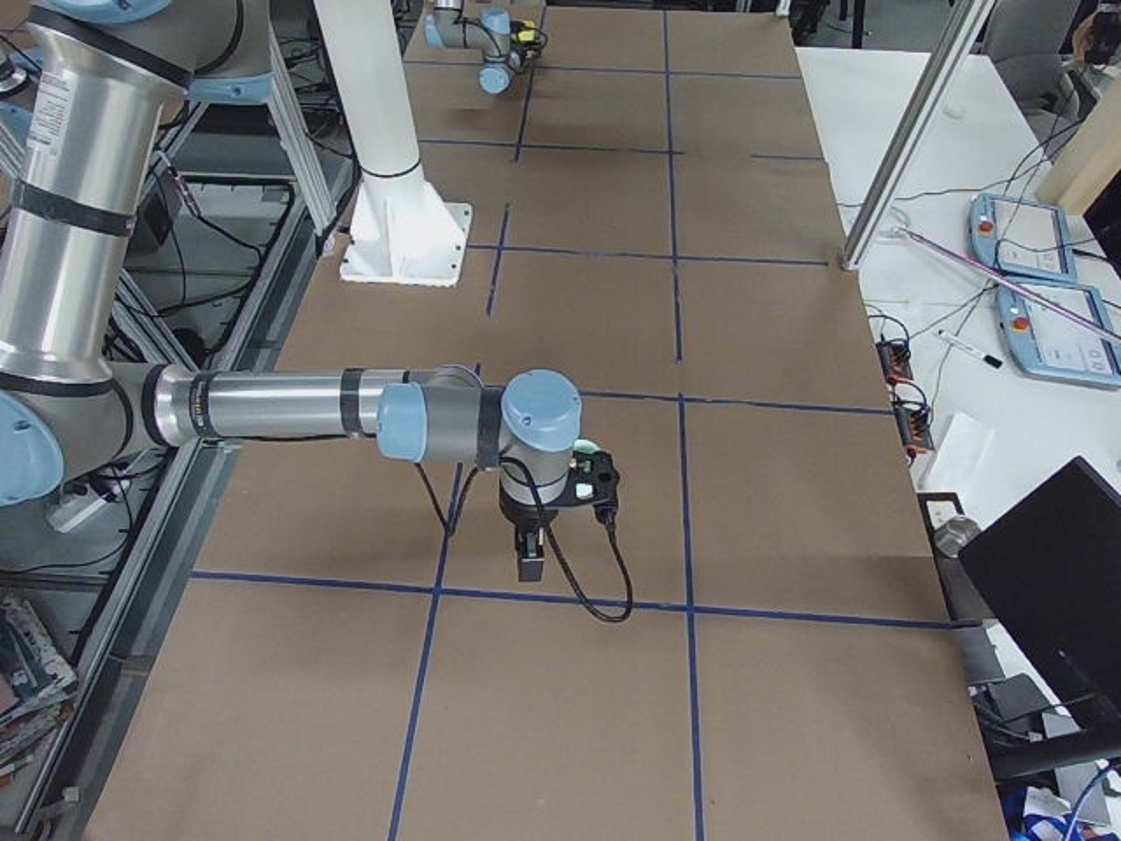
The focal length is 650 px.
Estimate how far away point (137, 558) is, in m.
1.830
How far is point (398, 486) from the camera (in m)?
1.127
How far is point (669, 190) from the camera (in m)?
1.620
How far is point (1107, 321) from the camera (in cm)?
147.4
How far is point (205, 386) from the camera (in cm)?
71.9
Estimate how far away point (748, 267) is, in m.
1.452
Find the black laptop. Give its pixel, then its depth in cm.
(1050, 566), 82.4 cm
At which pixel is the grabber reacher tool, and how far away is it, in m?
(944, 249), 1.642 m
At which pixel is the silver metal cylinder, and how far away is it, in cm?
(955, 533), 109.9 cm
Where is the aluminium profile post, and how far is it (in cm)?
(964, 35), 101.7 cm
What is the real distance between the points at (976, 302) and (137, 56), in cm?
166.2
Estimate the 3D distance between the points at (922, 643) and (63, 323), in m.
1.148
